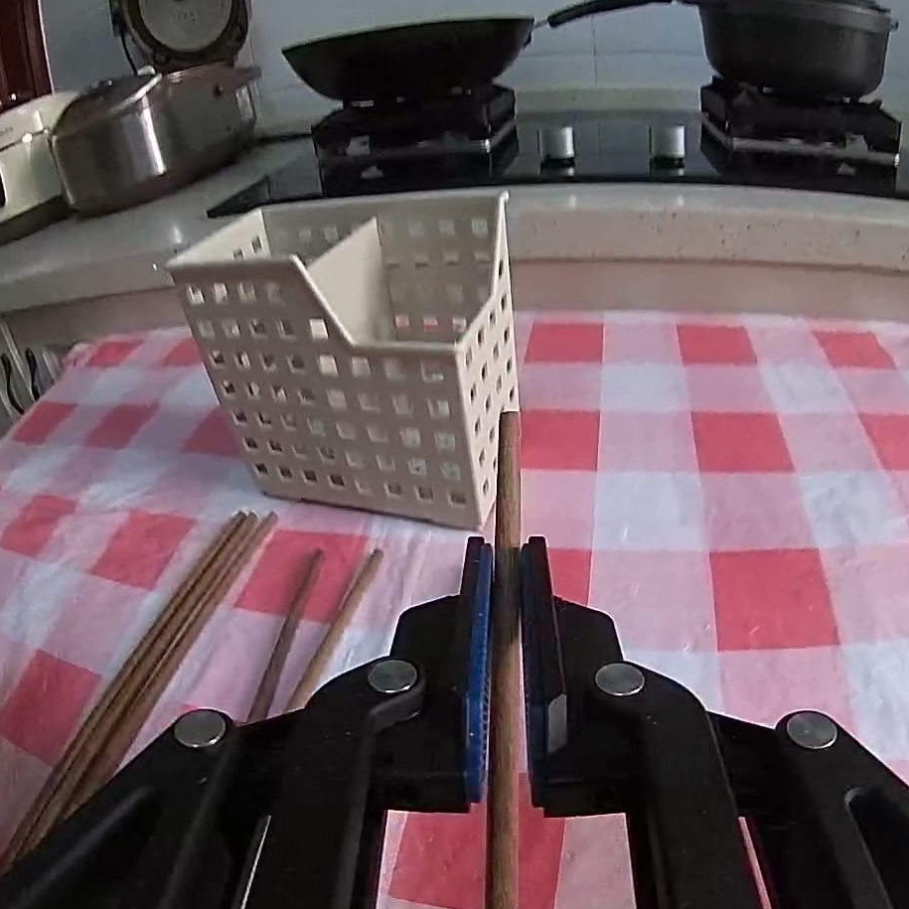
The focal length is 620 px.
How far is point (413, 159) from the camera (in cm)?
63.5
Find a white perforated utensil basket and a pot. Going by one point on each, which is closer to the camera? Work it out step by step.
White perforated utensil basket: at (312, 283), depth ≈ 23.8 cm
Pot: at (130, 140), depth ≈ 66.2 cm
Depths: 23.8 < 66.2
Closer: white perforated utensil basket
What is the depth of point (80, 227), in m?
0.711
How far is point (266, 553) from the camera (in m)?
0.302
